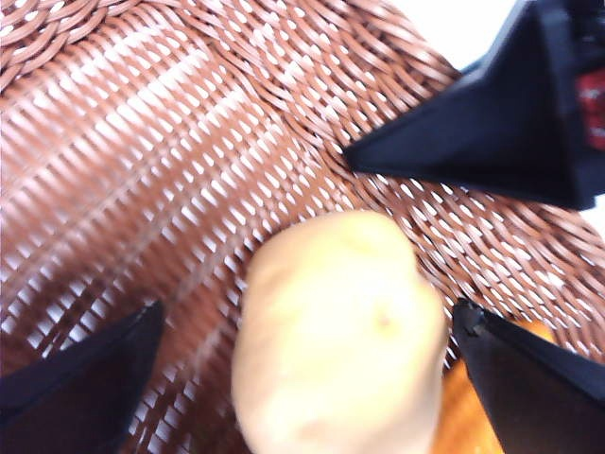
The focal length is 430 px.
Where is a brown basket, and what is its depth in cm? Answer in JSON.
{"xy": [175, 130], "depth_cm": 14.5}
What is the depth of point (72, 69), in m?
0.134
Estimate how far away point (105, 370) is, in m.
0.079
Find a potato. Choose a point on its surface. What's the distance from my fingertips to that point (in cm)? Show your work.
Where the fingertips would meet: pixel (309, 314), depth ≈ 13.3 cm
Potato: pixel (338, 354), depth ≈ 9.4 cm
Forward = object depth − fingertip depth = 9.4 − 13.3 = -3.9 cm
Right of the fingertips ≈ 0.6 cm
Down from the fingertips ≈ 0.1 cm
Total distance = √(forward² + right² + down²) = √((-3.9)² + 0.6² + 0.1²) = 3.9 cm
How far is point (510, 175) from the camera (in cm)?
12.8
